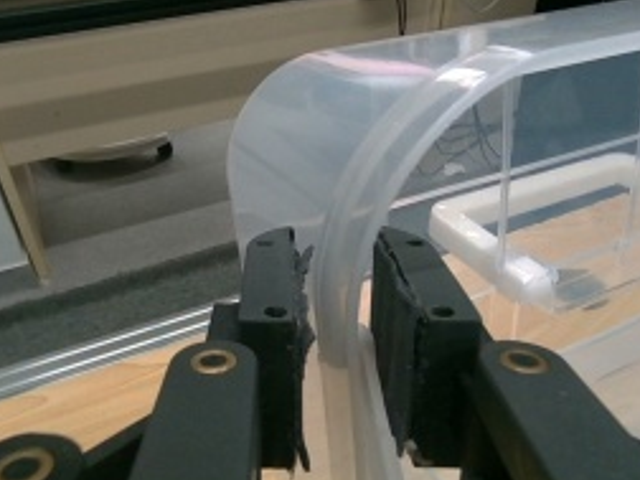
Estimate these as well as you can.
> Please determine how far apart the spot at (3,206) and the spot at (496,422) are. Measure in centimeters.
137.5 cm
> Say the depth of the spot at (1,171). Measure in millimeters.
1179 mm
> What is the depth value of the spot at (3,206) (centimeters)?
121.5 cm
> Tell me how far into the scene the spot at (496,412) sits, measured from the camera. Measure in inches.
2.6 in
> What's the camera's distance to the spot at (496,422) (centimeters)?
6.7 cm
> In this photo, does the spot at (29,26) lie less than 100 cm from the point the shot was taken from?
Yes
